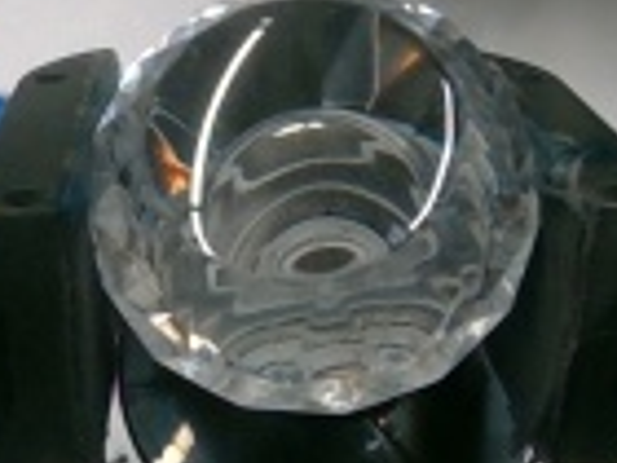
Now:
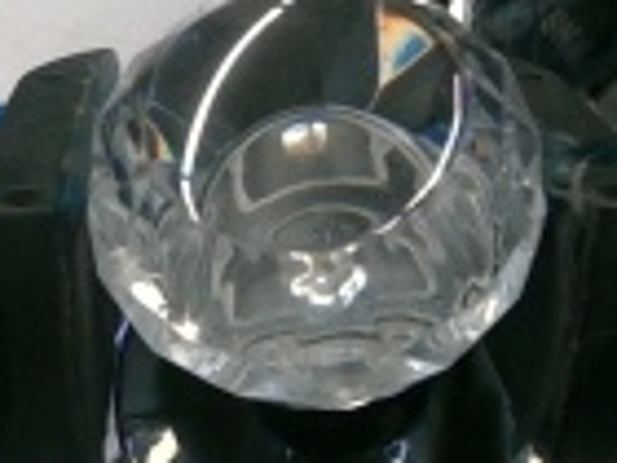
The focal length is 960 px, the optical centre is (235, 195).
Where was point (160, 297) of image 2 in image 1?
moved
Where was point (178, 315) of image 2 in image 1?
moved
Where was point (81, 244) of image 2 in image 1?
on the gripper
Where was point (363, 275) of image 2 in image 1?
moved
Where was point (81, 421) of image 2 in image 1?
on the gripper
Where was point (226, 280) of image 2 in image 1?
moved
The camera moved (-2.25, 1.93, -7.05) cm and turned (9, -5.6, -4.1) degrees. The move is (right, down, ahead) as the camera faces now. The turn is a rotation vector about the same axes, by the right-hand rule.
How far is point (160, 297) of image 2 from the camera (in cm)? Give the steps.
In image 1: it moved, so can't triangulate
Depth by eye ≈ 8.2 cm
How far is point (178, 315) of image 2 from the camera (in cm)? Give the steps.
In image 1: it moved, so can't triangulate
Depth by eye ≈ 8.1 cm
